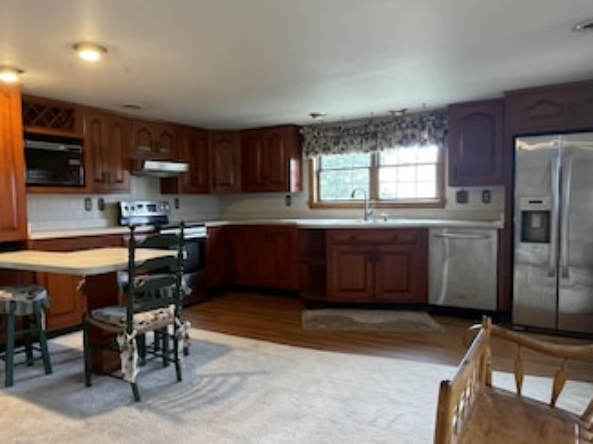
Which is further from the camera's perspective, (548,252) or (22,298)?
(548,252)

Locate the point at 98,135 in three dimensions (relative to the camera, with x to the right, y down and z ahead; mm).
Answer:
(-2052, -891, 4645)

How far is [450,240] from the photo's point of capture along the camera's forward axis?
4853 millimetres

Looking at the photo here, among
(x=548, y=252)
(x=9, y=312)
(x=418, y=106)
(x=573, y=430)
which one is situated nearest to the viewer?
(x=573, y=430)

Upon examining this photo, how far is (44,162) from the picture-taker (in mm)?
4113

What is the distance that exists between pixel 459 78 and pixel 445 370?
227 cm

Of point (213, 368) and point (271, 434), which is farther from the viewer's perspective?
point (213, 368)

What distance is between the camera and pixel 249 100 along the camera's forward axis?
448 centimetres

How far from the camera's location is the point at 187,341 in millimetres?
3279

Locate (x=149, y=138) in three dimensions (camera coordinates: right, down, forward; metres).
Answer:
(-1.71, -0.95, 5.25)

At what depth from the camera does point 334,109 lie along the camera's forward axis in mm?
5117

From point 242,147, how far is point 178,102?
5.98 feet

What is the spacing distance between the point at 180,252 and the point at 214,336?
1.44 metres

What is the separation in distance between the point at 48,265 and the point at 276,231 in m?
3.28

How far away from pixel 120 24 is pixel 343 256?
3.34 meters

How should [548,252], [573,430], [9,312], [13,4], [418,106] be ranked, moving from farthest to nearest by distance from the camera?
[418,106] → [548,252] → [9,312] → [13,4] → [573,430]

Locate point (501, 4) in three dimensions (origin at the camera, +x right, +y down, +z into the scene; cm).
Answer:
(100, -109, 253)

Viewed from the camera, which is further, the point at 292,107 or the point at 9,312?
the point at 292,107

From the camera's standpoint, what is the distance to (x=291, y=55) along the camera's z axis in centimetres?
317

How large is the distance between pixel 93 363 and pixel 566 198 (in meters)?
3.91

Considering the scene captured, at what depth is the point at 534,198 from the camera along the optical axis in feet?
14.2

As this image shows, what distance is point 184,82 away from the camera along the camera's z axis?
12.2ft

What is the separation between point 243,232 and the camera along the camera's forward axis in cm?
595
